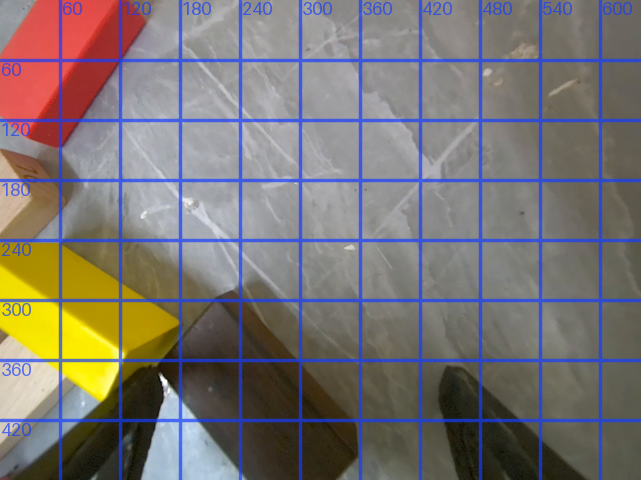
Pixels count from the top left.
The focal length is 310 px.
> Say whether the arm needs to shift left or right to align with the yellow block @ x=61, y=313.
left
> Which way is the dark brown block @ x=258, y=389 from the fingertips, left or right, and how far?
10 mm to the left
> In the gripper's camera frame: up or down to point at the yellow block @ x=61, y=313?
up
